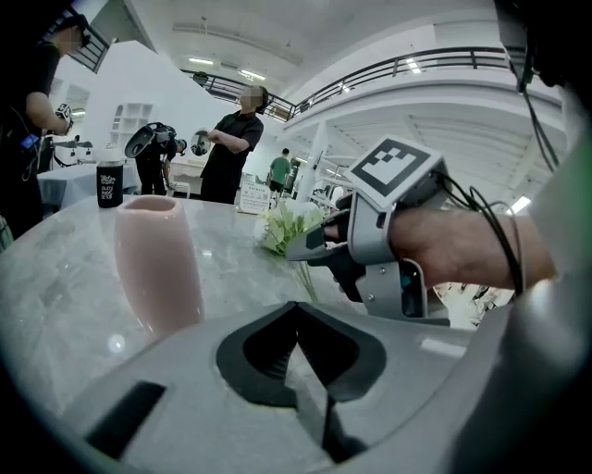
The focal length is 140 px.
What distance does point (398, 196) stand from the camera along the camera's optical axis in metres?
0.097

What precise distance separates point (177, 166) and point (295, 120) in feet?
10.892

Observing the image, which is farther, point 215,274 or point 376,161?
point 215,274

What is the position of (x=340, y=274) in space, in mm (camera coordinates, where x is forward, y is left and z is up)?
(155, -52, -48)

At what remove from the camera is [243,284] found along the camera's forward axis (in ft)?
0.641

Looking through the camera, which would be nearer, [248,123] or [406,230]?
[406,230]

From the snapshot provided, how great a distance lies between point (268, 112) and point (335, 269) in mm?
5708

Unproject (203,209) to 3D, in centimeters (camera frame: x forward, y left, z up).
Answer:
(40.9, 30.1, 7.7)

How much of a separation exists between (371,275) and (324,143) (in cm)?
324.6

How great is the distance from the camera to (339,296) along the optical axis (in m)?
0.232

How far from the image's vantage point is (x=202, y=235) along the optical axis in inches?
10.75

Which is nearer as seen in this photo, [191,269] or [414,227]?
[191,269]

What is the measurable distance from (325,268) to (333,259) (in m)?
0.168

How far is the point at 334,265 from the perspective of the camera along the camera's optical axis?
0.155m

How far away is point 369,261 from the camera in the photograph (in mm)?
112

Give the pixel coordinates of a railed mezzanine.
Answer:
(445, 65)

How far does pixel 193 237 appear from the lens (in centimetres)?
25.5

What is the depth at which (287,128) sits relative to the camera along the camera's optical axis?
4001mm
